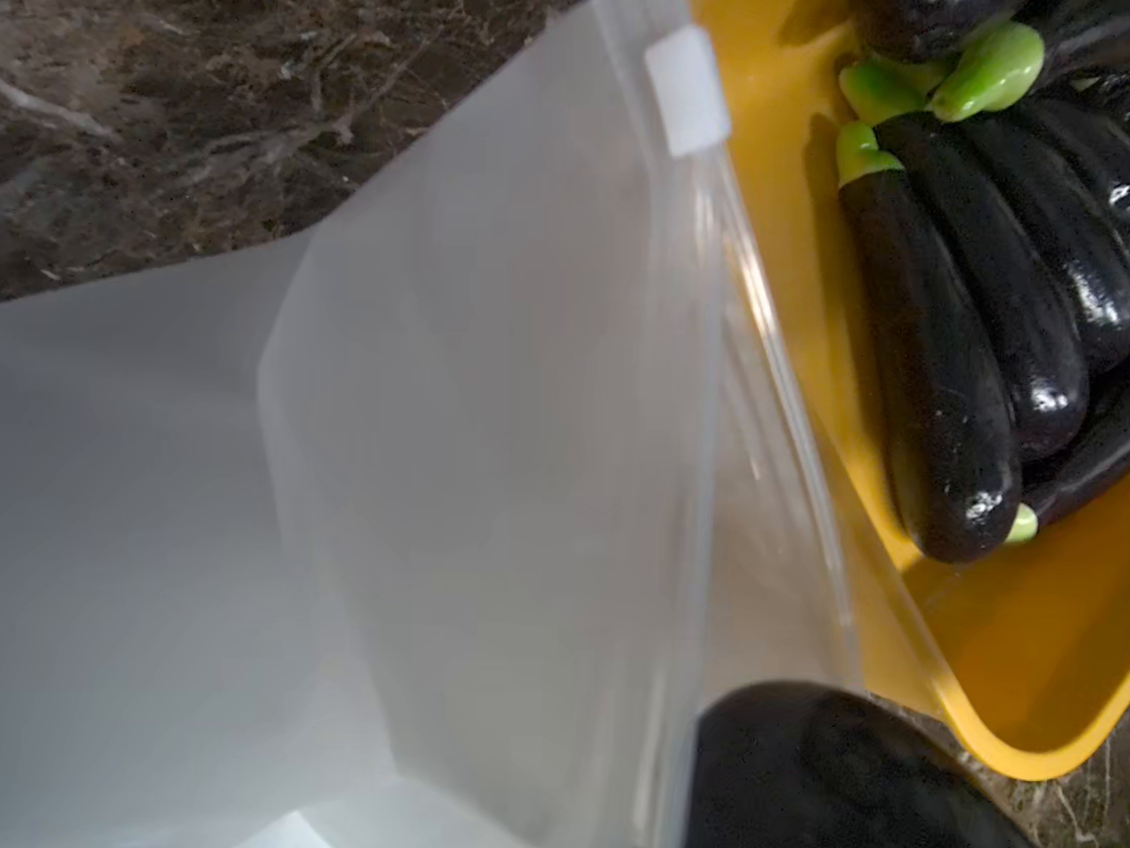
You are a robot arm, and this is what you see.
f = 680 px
Query: To get the eggplant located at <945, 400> to the yellow bin located at <1019, 644>, which way does it have to go in the frame: down or up? Answer in JSON.
Result: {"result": "down"}
Query: Which direction must the yellow bin located at <1019, 644> be moved, horizontally, to be centred in the photograph? Answer in JSON.
Result: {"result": "left"}
